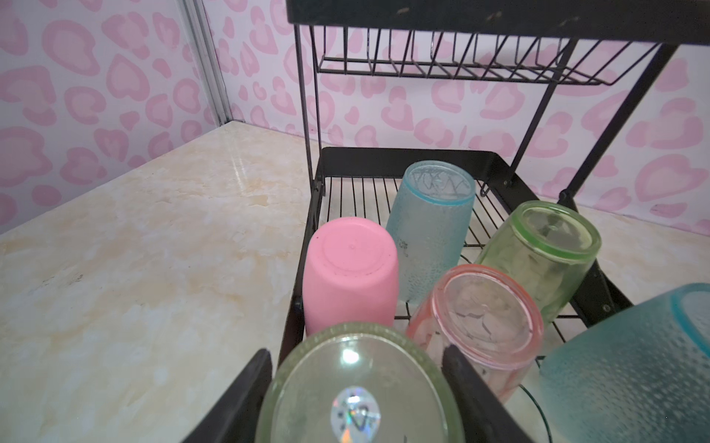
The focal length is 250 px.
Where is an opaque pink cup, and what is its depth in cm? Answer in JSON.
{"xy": [350, 268], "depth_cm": 15.1}
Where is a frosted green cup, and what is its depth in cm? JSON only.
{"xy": [357, 387], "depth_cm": 7.2}
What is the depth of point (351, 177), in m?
0.421
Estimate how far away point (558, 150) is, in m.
0.424
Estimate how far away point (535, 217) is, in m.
0.213
